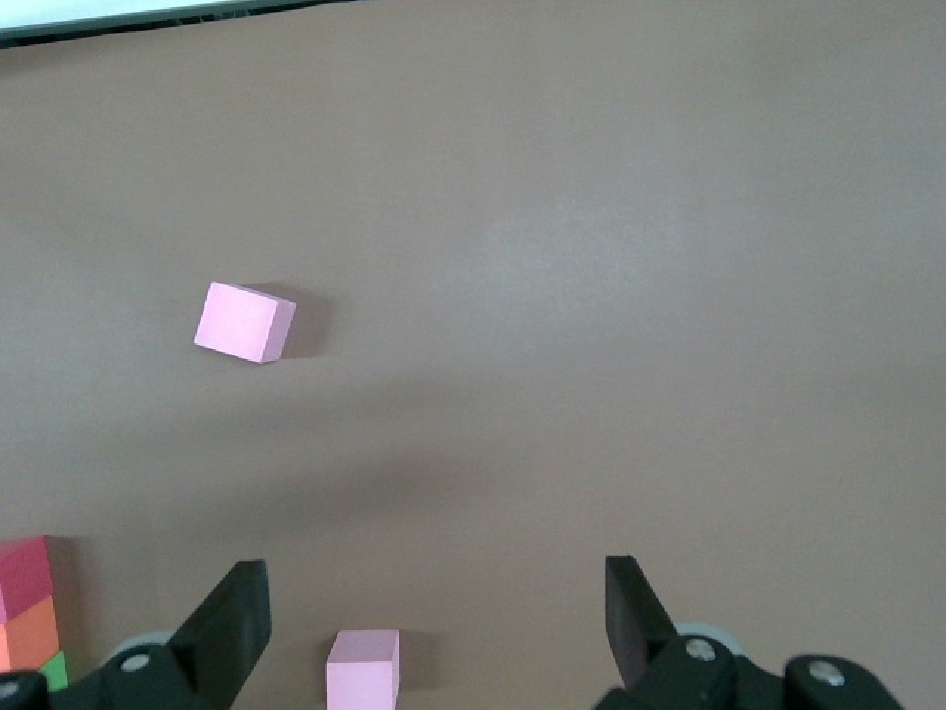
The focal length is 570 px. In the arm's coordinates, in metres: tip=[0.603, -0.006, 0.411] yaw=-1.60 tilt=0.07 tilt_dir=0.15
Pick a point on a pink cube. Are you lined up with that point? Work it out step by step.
Pink cube: pixel (244, 321)
Going straight down, the gripper lands at: (467, 395)
Gap right in the picture ~ -0.197 m
Gap up in the picture ~ 0.076 m
Picture right, in the arm's axes = (cos(yaw), sin(yaw)) = (cos(-1.60), sin(-1.60)) = (-0.029, -1.000)
Picture up, in the arm's axes = (-sin(yaw), cos(yaw)) = (1.000, -0.029)
Move = gap right * picture right + gap up * picture up = -0.197 * (-0.029, -1.000) + 0.076 * (1.000, -0.029) = (0.082, 0.195) m
New position = tip + move = (0.603, -0.006) + (0.082, 0.195) = (0.685, 0.189) m
Length of the move = sqrt(0.082**2 + 0.195**2) = 0.212 m
Lined up (within 0.02 m)? 0.212 >= 0.02, so no
